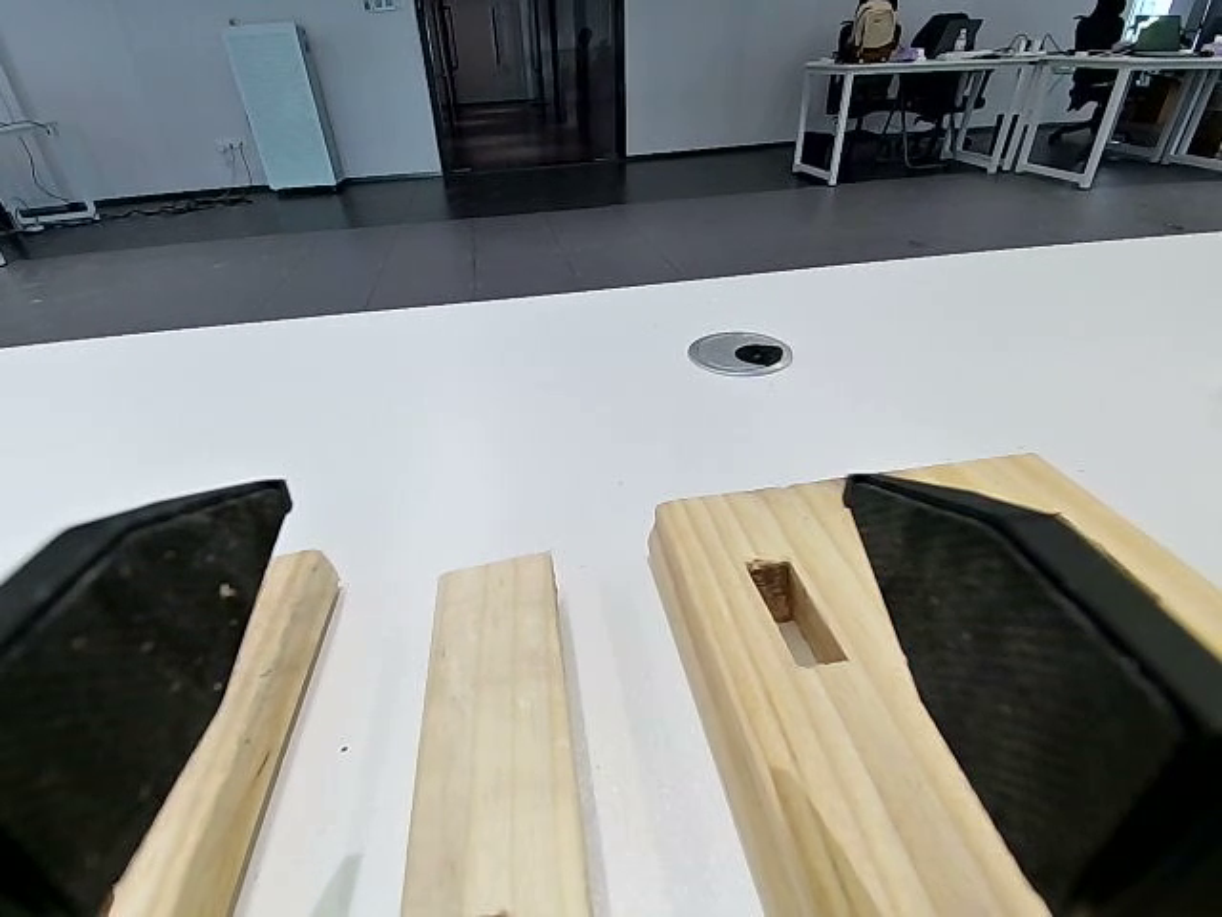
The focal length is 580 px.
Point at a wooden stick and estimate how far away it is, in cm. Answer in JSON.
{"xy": [188, 864], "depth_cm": 12.1}
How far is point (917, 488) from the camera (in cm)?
8.1
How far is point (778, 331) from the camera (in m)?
0.406
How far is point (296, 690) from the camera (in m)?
0.171
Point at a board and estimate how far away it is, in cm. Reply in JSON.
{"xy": [493, 841], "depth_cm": 12.5}
